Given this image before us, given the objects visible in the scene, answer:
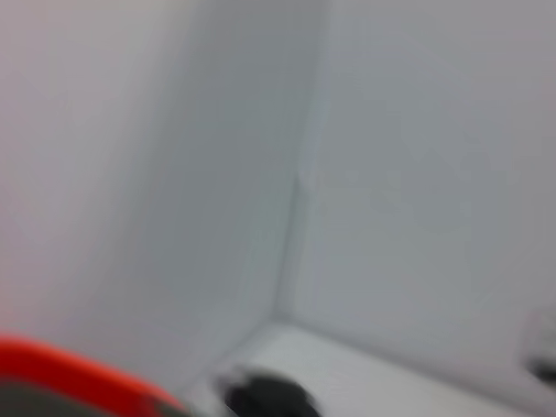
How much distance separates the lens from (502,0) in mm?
785

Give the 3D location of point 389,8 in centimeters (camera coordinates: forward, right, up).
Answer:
(82.9, 13.4, 24.2)

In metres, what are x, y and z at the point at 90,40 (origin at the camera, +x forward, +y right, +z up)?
(0.458, -0.127, 0.115)

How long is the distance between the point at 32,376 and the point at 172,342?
0.269m

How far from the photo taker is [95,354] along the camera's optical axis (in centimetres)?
55.4

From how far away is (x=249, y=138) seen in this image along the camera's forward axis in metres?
0.725

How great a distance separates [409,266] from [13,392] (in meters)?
0.587

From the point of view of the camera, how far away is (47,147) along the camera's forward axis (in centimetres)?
44.5

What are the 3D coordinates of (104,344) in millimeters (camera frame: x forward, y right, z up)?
(562, -147, -116)

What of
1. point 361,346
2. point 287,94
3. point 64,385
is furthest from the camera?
point 361,346

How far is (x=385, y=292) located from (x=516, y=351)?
178 millimetres

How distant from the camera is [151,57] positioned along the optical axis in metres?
0.525

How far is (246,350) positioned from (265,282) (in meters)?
0.094

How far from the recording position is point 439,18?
2.666 ft

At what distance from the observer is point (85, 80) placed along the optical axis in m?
0.462

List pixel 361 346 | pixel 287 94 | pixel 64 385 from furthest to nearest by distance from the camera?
1. pixel 361 346
2. pixel 287 94
3. pixel 64 385

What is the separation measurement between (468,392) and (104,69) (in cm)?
65.9

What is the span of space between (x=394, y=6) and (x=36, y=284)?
0.561 metres

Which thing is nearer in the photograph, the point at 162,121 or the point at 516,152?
the point at 162,121

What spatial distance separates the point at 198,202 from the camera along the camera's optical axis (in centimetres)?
65.6

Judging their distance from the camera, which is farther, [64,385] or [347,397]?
[347,397]

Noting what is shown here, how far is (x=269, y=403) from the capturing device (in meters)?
0.540

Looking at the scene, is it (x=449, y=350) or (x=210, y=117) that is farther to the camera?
(x=449, y=350)
